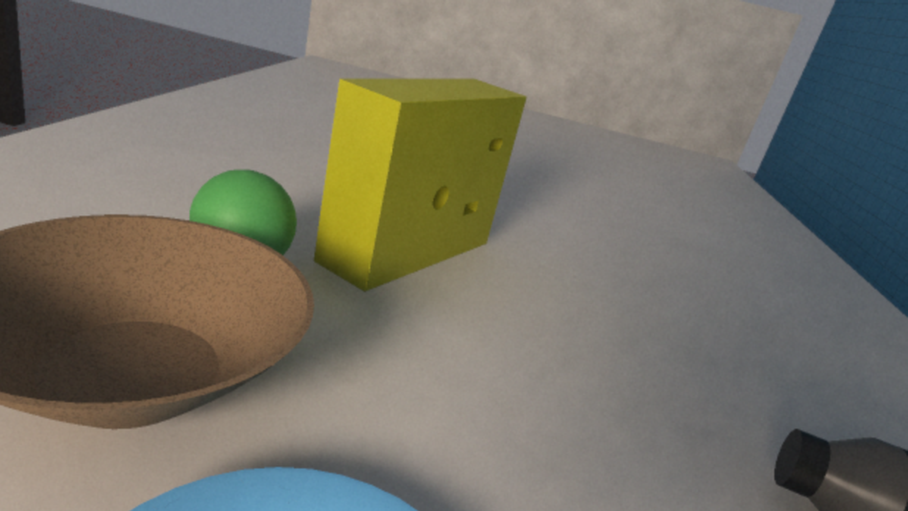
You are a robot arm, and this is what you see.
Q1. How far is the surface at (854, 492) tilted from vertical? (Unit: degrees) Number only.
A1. 18

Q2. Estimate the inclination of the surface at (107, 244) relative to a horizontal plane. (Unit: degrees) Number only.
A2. 50

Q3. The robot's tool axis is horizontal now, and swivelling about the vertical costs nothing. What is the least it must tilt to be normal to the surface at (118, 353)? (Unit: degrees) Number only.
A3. 90

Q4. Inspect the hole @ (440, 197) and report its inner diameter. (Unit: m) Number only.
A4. 0.02

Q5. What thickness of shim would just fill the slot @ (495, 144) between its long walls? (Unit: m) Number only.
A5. 0.01

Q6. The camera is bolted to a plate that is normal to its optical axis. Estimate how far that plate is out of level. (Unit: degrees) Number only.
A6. 66

